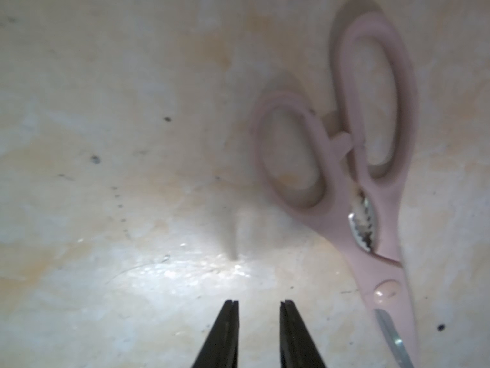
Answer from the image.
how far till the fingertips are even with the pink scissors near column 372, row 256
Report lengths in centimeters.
2.6

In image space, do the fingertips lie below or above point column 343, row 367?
above

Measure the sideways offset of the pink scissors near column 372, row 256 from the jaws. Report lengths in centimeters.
6.3 right

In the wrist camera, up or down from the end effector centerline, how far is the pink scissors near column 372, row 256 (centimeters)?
0.8 up

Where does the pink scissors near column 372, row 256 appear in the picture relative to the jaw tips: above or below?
above

